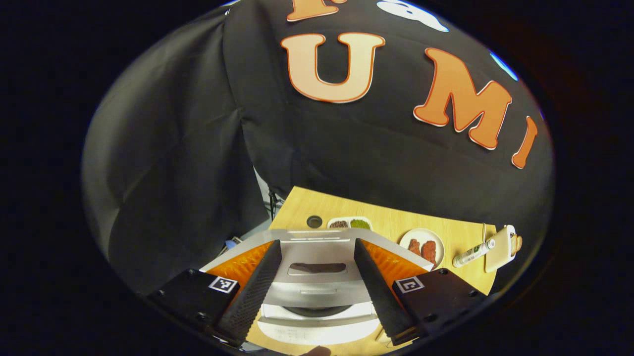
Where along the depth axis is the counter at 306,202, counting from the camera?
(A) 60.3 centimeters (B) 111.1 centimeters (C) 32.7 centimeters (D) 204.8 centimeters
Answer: A
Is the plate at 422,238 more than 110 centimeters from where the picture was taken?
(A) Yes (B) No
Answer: B
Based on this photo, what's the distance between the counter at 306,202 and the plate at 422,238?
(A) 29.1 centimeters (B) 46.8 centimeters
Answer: B
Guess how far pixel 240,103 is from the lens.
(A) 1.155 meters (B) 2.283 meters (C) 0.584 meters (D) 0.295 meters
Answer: C
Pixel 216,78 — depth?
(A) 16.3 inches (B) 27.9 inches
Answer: A
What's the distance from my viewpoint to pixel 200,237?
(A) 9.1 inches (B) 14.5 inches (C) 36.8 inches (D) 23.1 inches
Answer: D
